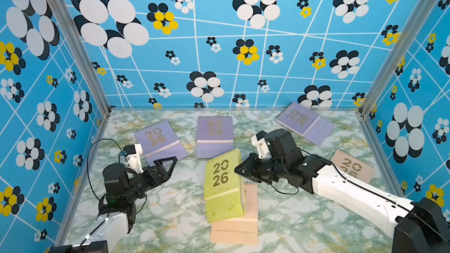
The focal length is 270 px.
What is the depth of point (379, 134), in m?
1.174
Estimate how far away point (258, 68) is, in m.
1.113
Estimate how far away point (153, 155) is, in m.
1.066
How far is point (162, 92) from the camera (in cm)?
120.7
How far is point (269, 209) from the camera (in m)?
0.935
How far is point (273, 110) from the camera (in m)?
1.241
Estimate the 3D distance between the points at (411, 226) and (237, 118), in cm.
82.7
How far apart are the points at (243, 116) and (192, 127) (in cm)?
23.6
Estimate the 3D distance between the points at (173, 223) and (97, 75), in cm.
68.3
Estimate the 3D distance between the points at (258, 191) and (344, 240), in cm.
31.0
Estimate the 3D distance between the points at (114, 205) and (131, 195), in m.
0.054
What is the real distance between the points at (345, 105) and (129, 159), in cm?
98.7
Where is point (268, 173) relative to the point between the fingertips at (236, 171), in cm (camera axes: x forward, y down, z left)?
-11.5, -0.9, -7.9
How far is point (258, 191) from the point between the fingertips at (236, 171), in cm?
18.7
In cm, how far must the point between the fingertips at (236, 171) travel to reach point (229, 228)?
20.2
